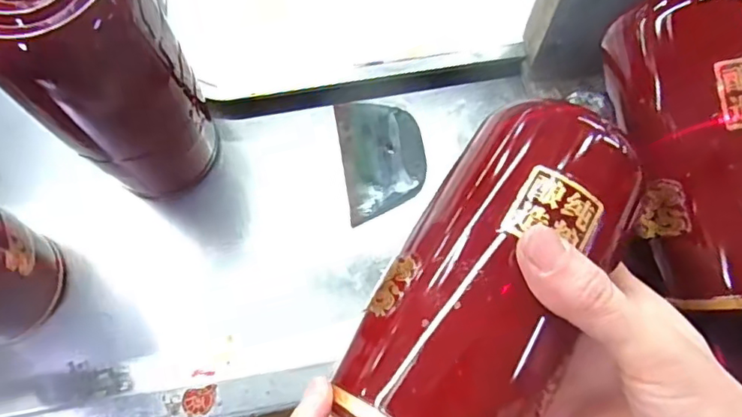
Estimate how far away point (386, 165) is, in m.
0.382
